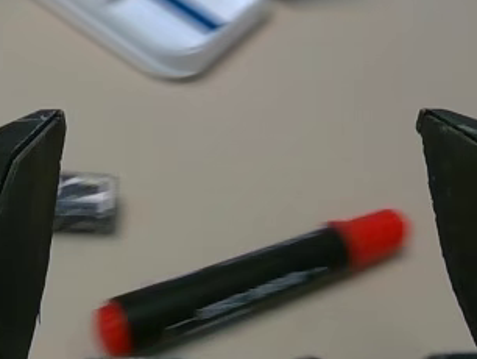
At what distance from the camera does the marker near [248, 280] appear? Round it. 19 centimetres.
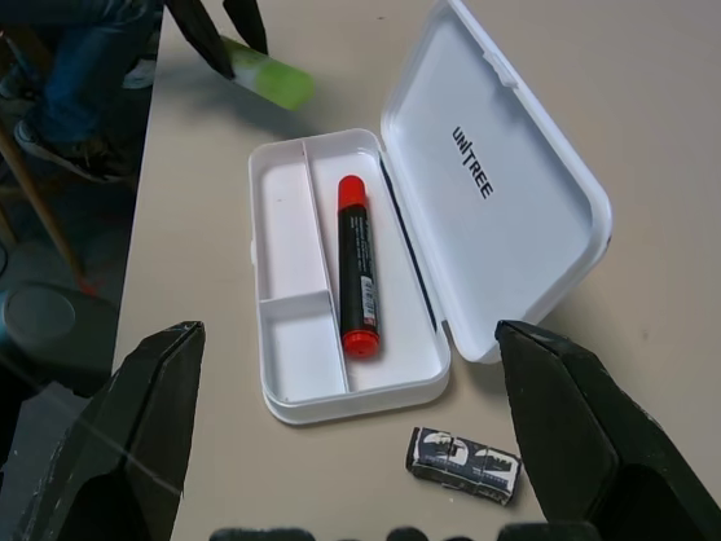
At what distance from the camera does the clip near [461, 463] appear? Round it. 19 centimetres.
